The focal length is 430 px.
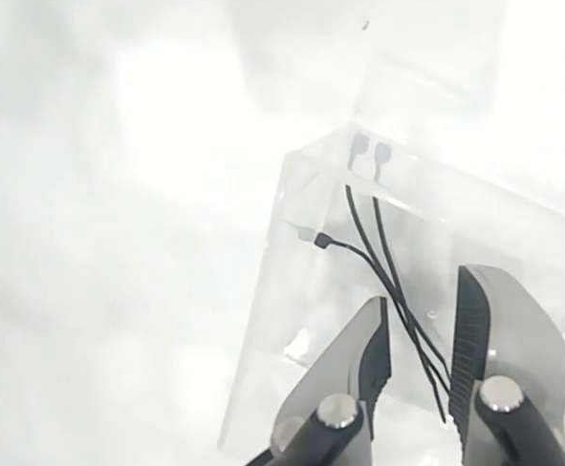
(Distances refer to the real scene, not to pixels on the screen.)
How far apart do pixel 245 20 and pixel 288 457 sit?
0.356ft

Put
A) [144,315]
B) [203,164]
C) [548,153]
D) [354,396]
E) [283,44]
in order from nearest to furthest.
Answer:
[354,396]
[548,153]
[283,44]
[203,164]
[144,315]

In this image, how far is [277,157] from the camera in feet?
0.451

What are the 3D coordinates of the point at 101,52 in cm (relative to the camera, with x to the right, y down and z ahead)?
(-4.5, -4.8, 14.8)

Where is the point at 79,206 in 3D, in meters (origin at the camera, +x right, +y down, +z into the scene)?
(-0.063, -0.006, 0.172)

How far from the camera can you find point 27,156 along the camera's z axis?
6.75 inches

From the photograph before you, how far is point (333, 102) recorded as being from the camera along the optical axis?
0.411 ft

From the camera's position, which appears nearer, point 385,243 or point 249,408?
point 385,243

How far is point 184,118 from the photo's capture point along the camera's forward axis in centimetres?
14.5

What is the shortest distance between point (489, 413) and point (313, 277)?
0.085m

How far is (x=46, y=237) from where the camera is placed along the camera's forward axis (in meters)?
0.183

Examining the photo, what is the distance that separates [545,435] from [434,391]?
0.281 feet

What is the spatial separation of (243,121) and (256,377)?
97 millimetres

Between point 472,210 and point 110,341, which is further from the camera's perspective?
point 110,341

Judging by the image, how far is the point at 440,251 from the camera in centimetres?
12.7

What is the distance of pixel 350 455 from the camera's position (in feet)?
0.246

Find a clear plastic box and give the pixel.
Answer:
[532,275]

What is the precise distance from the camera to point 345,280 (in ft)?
0.471
